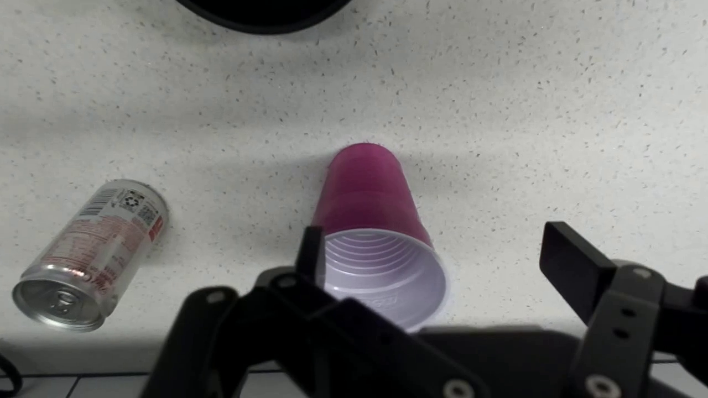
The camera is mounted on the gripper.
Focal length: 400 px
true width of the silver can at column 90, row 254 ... 2.2 inches
